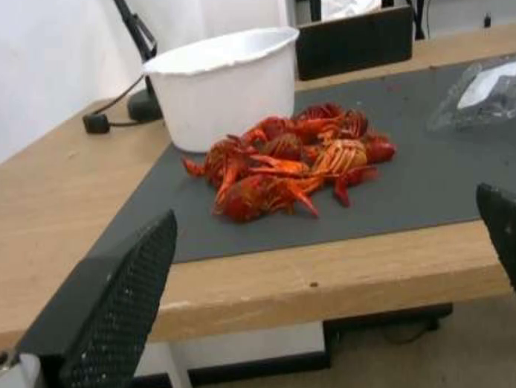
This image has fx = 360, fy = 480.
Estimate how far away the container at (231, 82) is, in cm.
47.2
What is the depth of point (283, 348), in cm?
116.8
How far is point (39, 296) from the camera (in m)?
0.307
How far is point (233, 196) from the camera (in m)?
0.334
